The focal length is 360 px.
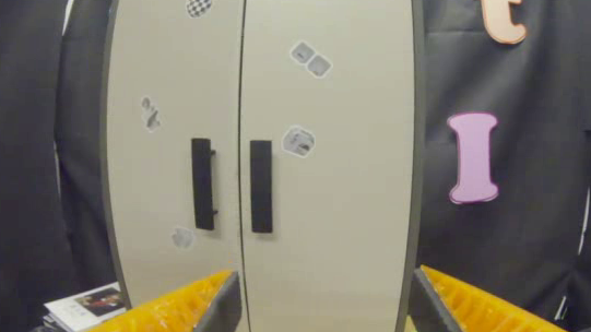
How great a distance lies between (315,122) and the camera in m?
0.49

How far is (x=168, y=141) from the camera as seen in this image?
0.51 m

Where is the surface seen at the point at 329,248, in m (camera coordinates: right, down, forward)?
(0.050, 0.142, 0.513)

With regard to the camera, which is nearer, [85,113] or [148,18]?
[148,18]

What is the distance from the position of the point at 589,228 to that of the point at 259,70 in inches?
49.91

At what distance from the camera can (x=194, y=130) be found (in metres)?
0.50

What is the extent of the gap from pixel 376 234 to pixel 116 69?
52.4 centimetres

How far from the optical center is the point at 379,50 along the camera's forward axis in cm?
47.5

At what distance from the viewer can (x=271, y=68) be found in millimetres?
477

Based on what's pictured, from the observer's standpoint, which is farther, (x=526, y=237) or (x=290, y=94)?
(x=526, y=237)

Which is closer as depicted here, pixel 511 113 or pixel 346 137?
pixel 346 137

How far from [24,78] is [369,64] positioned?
1.14 m

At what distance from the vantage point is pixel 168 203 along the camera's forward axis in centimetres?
52.0

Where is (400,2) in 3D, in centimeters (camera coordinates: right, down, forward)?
(15.9, -28.3, 46.6)

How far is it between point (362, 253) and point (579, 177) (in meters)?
1.00

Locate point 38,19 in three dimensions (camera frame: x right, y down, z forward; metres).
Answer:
(-0.941, -0.565, 0.894)

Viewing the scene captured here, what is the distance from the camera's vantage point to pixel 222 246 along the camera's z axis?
51.2cm

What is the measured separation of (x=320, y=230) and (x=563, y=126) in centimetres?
101.5

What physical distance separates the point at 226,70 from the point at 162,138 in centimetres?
15.4

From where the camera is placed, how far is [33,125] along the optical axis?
3.137 feet

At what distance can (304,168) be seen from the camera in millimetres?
495
